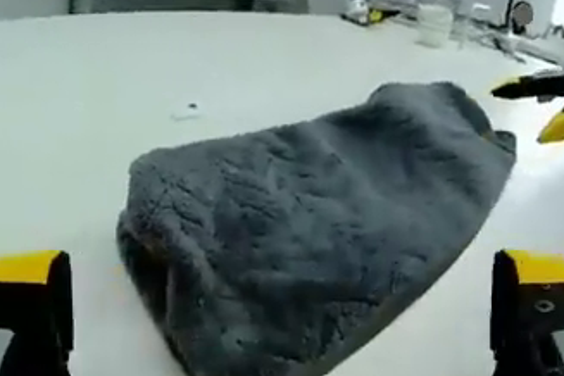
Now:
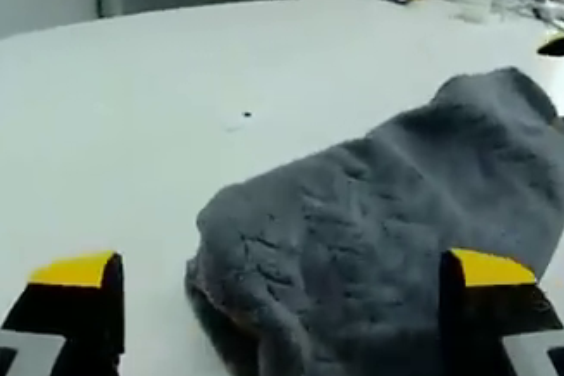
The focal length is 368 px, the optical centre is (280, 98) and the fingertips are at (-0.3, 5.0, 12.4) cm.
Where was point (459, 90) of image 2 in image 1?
[390, 95]
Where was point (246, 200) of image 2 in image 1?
[173, 159]
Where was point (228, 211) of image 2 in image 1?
[155, 163]
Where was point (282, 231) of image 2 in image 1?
[199, 181]
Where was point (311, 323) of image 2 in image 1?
[218, 263]
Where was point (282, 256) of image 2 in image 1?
[196, 202]
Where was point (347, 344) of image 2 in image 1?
[249, 286]
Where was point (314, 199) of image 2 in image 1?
[232, 166]
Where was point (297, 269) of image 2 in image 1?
[209, 216]
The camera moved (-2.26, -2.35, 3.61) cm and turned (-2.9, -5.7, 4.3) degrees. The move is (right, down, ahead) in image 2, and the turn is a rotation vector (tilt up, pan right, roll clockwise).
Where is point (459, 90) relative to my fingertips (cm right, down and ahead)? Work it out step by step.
In image 1: (390, 95)
Lens distortion: too large to triangulate
Depth ≈ 29.7 cm
Right of the camera ≈ 15.9 cm
Down from the camera ≈ -0.7 cm
Offset = (right, down, depth) - fingertips = (15.9, -0.7, 29.7) - (-0.3, 5.0, 12.4) = (16.2, -5.7, 17.3) cm
Between the fingers? no
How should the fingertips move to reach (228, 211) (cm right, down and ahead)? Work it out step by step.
In image 1: (155, 163)
Lens distortion: small
With the camera's turn undone = (155, 163) rotated by (2.9, 5.7, -4.3) degrees = (200, 150)
Shift in y = 150 - 211 = -61 px
Pixels from centre = 150 - 98 = 52 px
Depth = (focal length × move down - pixels from centre × move ahead) / shift = (368 × (-2.35) - 52 × 3.61) / (-61) = (-864.8 - 187.72) / (-61) = -1052.52 / (-61) = 17.3 cm
Right of the camera ≈ -2.5 cm
Down from the camera ≈ 5.5 cm
Offset = (right, down, depth) - fingertips = (-2.5, 5.5, 17.3) - (-0.3, 5.0, 12.4) = (-2.2, 0.5, 4.9) cm
Between the fingers? no
